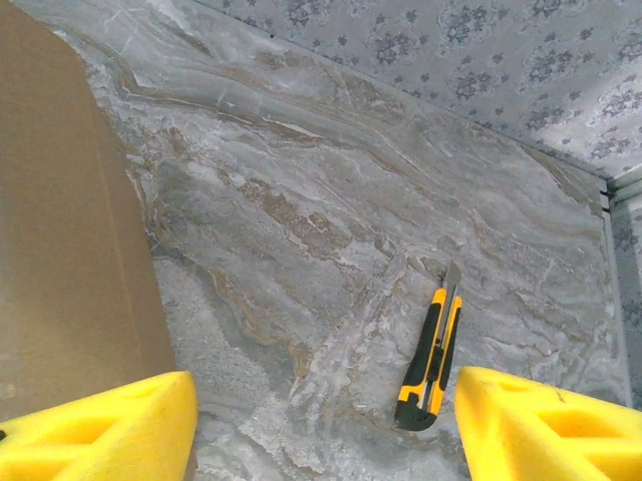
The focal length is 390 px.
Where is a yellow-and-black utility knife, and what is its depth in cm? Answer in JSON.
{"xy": [419, 398], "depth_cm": 35.2}
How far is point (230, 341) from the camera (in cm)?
33.4
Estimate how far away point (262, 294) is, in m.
0.357
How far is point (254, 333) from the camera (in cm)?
34.3
